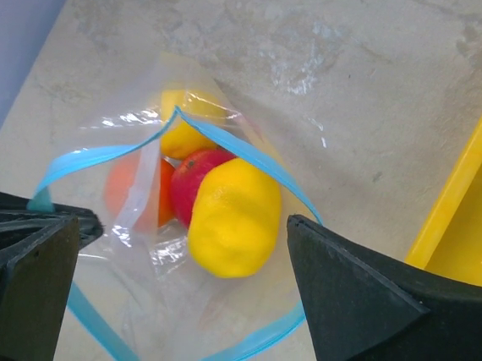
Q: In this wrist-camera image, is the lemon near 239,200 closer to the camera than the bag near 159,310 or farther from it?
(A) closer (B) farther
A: (A) closer
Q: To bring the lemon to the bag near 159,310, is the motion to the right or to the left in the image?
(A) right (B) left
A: (B) left
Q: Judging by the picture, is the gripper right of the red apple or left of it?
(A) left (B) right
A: (A) left
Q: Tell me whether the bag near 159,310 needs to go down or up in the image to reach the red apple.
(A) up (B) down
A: (A) up
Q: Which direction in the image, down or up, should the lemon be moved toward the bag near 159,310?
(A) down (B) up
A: (A) down
